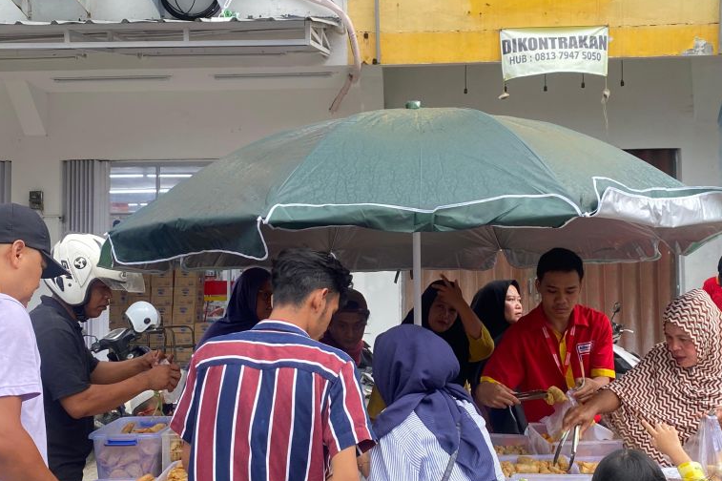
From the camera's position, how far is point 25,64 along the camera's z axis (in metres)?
9.30

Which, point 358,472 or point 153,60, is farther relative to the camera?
point 153,60

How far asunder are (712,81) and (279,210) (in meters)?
7.34

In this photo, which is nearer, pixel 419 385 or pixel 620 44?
pixel 419 385

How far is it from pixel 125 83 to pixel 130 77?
0.13m

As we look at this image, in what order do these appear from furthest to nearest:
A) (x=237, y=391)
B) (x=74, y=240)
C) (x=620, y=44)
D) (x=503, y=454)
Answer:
(x=620, y=44) > (x=74, y=240) > (x=503, y=454) > (x=237, y=391)

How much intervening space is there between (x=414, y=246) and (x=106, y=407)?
149 centimetres

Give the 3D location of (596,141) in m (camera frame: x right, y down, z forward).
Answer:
(1.06, -0.44, 4.26)

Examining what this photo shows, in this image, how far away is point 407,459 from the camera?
3.03 m

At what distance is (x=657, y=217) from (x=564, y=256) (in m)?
1.44

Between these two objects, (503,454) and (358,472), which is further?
(503,454)

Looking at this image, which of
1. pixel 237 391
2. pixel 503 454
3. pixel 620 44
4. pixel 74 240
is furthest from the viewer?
pixel 620 44

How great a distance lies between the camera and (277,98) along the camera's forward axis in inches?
380

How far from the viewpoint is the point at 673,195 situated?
11.9ft

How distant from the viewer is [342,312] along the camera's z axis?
4614 mm

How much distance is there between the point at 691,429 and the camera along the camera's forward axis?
412 centimetres

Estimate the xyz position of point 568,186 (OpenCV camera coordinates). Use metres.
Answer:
(0.74, -0.19, 3.38)

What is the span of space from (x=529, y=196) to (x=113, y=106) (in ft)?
24.2

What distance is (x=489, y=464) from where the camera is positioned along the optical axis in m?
3.11

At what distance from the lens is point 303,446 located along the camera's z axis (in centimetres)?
276

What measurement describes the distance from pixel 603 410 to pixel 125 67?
6.62 m

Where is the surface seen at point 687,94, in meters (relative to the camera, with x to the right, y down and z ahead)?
(3.29, -1.47, 9.53)

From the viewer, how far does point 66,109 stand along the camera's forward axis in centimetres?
984
